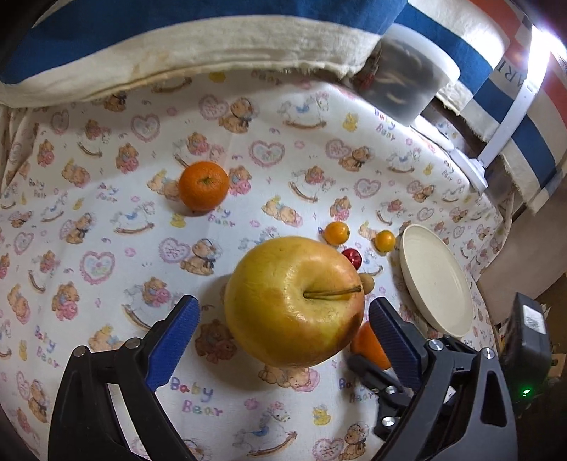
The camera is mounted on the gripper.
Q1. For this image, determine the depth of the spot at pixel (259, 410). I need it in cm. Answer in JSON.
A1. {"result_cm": 11.5}

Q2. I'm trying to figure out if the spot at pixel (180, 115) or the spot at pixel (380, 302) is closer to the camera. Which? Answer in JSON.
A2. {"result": "spot at pixel (380, 302)"}

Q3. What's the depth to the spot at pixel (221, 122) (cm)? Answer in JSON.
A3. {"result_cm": 17.5}

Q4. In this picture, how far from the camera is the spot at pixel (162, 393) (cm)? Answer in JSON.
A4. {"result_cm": 10.0}

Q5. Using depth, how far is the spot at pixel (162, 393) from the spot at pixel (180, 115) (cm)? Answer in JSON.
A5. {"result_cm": 22.5}

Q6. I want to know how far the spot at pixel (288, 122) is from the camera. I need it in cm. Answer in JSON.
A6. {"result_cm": 18.0}

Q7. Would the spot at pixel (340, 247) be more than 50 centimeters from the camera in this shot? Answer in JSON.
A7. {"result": false}

